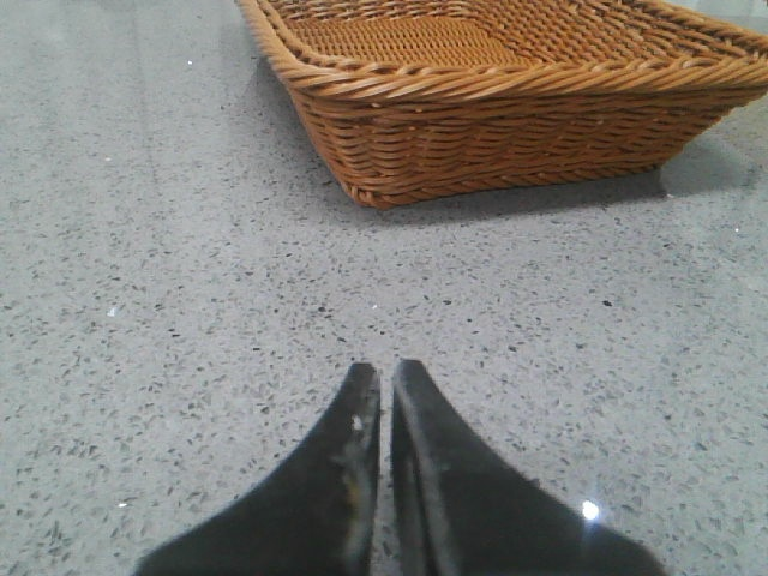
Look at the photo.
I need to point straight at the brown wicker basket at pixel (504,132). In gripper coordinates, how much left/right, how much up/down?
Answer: 5.0 cm right; 3.8 cm up.
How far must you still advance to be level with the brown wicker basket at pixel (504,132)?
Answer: About 14.2 cm.
